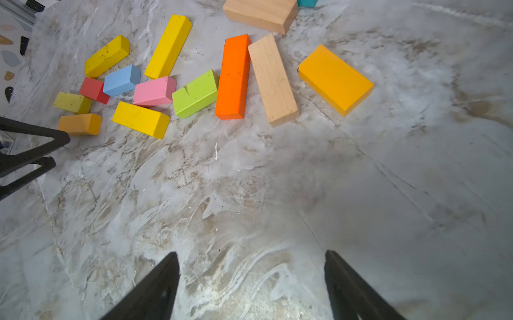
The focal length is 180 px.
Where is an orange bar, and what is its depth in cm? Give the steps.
Position in the image: (230, 107)
Endpoints: (228, 119), (240, 35)
Size in the image = sqrt((240 - 228)^2 + (119 - 35)^2) = 85 px
Real size: about 9.1 cm
Distance from the camera = focal length * real size / size in the image = 180 * 9.1 / 85 = 19.3 cm
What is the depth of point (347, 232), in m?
0.14
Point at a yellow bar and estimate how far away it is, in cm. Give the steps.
Position in the image: (115, 51)
Endpoints: (85, 73), (128, 41)
Size in the image = sqrt((128 - 85)^2 + (73 - 41)^2) = 54 px
Real size: about 9.5 cm
Distance from the camera = focal length * real size / size in the image = 180 * 9.5 / 54 = 31.7 cm
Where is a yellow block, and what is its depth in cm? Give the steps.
Position in the image: (342, 87)
Endpoints: (309, 55), (360, 102)
Size in the image = sqrt((360 - 309)^2 + (102 - 55)^2) = 69 px
Real size: about 6.1 cm
Distance from the camera = focal length * real size / size in the image = 180 * 6.1 / 69 = 15.9 cm
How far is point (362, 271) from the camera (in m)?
0.13
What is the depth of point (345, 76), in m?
0.15
